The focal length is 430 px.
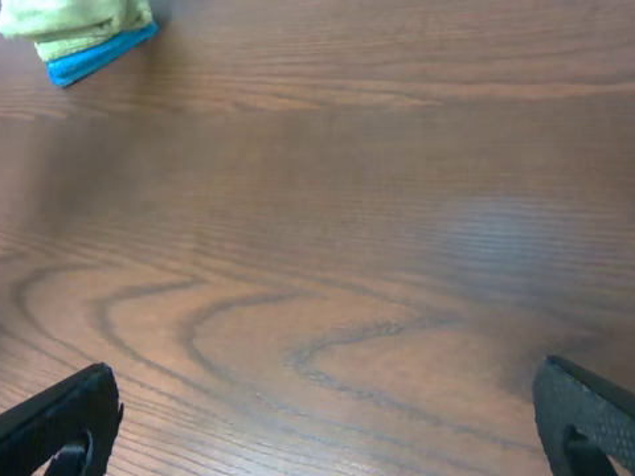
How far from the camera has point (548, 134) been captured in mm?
311

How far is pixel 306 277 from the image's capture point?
320mm

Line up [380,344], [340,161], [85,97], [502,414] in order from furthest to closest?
1. [85,97]
2. [340,161]
3. [380,344]
4. [502,414]

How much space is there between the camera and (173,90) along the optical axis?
1.577 ft

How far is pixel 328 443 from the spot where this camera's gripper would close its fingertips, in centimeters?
19.1

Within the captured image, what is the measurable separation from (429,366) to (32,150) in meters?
0.522

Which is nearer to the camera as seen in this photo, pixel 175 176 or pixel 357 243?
pixel 357 243

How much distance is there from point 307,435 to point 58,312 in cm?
25.8

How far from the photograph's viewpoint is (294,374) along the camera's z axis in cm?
28.9

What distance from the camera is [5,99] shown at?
59.9 centimetres

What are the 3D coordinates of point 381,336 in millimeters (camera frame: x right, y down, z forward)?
(42, 65, 282)

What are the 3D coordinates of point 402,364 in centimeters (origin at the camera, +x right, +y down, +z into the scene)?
(5.4, 7.9, 27.0)

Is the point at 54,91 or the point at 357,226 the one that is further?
the point at 54,91

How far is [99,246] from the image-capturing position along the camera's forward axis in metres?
0.404

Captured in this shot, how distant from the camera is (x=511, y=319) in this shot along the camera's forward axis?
0.262m

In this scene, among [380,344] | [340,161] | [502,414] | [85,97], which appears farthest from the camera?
[85,97]

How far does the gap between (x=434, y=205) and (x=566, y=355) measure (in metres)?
0.128

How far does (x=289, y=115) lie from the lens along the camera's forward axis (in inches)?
15.90

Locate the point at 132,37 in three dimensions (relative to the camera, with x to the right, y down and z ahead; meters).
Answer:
(-0.235, -0.255, 0.541)

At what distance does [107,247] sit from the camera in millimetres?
400

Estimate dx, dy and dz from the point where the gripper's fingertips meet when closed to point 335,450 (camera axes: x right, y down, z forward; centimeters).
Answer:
(1.1, 9.4, 16.5)

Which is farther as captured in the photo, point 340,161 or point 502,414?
point 340,161

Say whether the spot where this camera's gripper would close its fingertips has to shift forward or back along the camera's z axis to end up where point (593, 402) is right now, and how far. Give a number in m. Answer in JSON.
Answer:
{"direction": "back", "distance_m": 0.023}

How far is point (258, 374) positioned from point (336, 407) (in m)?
0.060

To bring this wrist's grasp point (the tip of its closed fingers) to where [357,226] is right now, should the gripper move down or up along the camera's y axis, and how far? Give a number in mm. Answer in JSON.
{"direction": "up", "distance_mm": 43}

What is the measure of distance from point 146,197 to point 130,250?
5.7cm

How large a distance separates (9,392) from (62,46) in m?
0.399
